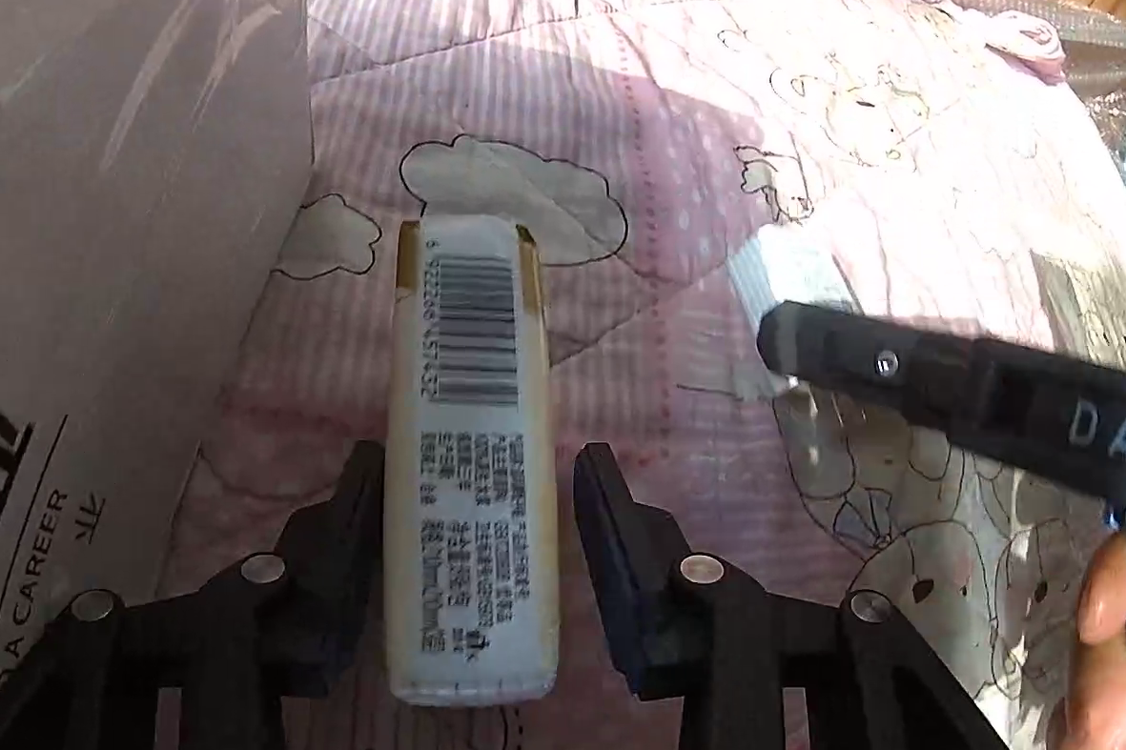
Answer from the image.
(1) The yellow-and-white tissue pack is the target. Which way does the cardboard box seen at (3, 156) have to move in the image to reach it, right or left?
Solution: right
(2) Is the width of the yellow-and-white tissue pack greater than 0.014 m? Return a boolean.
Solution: True
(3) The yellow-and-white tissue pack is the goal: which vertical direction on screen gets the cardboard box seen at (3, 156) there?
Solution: down
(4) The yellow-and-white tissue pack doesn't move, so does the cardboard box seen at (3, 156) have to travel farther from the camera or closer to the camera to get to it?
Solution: farther
